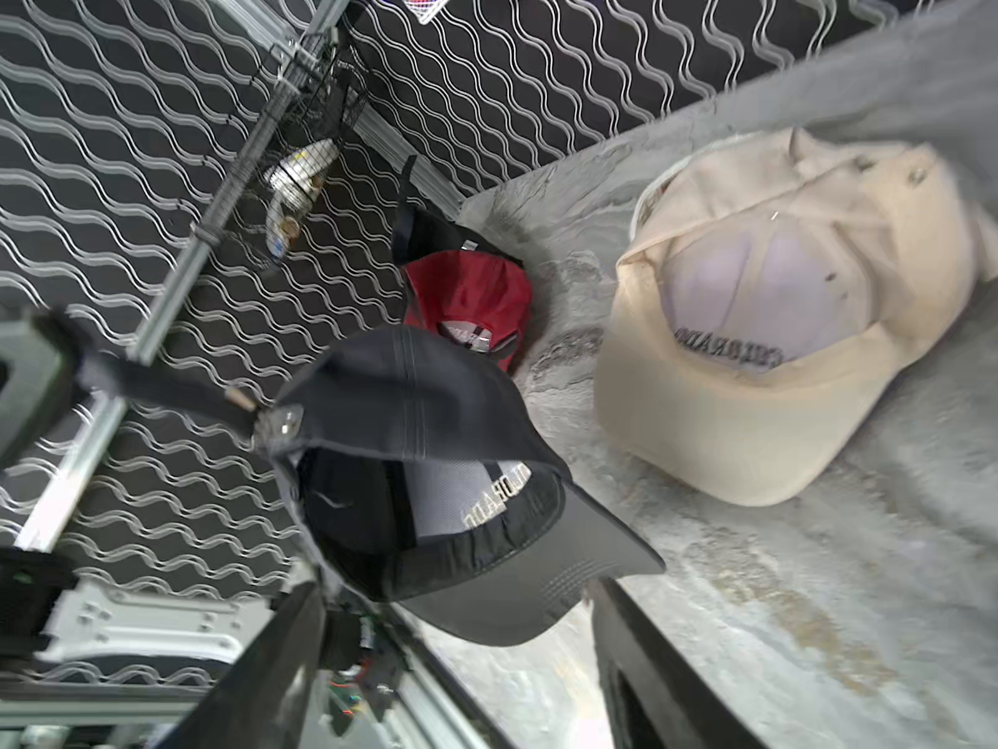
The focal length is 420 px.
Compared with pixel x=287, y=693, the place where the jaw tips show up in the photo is higher.
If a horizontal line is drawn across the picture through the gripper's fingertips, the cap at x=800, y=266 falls above it.
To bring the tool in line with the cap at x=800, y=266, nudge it right.
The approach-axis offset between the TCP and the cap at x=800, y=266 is 268 mm.
